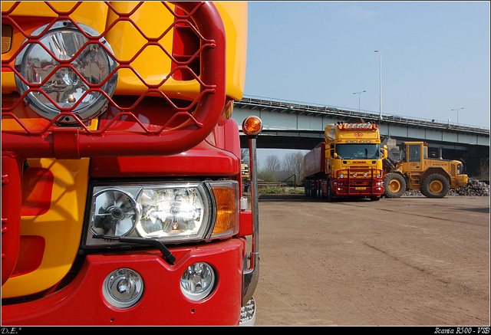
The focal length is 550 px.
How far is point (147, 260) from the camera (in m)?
1.956
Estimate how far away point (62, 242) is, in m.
1.963
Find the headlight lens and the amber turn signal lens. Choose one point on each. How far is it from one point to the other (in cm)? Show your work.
Headlight lens: at (163, 211), depth ≈ 200.2 cm
Amber turn signal lens: at (225, 209), depth ≈ 204.8 cm
Difference in the image plane ≈ 22.1 cm
Depth difference = 204.8 - 200.2 = 4.6 cm
Straight-line distance = √(difference in the image plane² + depth difference²) = √(22.1² + 4.6²) = 22.6 cm
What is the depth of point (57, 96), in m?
1.925
